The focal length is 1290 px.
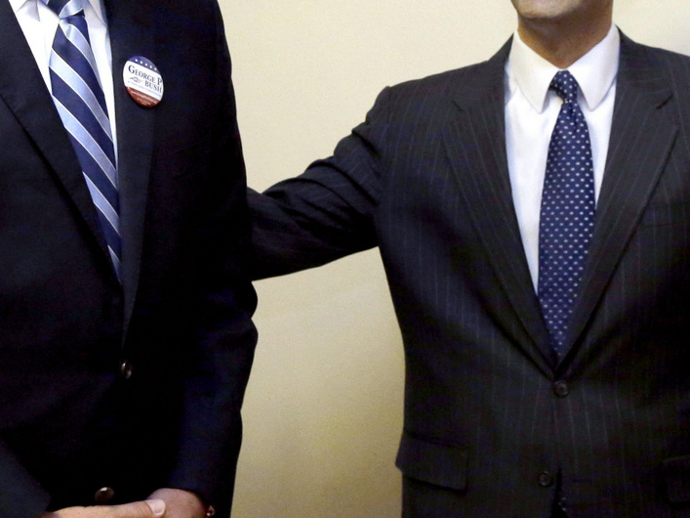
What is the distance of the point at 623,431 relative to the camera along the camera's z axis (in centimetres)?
198

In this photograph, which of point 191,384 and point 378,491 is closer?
point 191,384

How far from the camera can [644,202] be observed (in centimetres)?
204

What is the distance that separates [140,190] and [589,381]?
810 mm

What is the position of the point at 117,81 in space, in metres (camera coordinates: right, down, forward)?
(-0.28, -0.22, 1.59)

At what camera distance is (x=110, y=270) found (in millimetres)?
1537

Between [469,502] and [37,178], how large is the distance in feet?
2.98

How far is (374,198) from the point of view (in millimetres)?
2283

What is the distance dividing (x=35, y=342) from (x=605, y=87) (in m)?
1.12

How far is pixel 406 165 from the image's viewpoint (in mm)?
2223

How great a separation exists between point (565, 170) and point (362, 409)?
1.07 metres

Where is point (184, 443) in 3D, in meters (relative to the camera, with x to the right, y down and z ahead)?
(-0.21, 0.24, 1.69)

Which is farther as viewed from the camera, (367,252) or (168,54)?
(367,252)

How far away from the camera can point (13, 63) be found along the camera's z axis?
149cm

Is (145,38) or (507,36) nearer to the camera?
(145,38)

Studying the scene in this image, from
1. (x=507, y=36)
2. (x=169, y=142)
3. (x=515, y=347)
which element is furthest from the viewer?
(x=507, y=36)

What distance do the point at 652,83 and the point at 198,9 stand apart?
805 mm

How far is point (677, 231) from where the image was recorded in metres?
2.04

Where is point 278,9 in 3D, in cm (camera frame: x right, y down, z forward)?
(-16, -59, 300)

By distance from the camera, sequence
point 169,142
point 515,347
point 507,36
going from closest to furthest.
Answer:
1. point 169,142
2. point 515,347
3. point 507,36

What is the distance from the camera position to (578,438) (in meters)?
1.98

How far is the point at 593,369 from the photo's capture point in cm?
200

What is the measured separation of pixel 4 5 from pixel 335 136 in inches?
59.6
